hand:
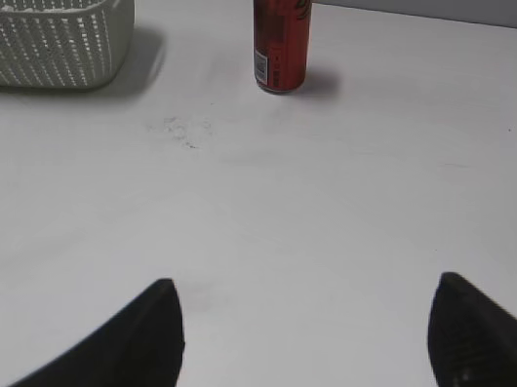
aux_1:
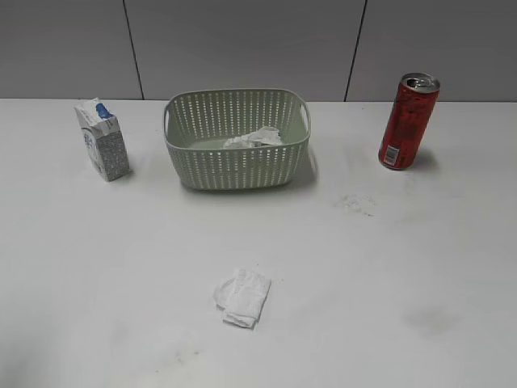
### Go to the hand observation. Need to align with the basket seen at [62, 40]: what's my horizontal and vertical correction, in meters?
left 0.205 meters, up 0.039 meters

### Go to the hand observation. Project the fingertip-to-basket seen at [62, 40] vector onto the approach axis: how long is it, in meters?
about 0.345 meters

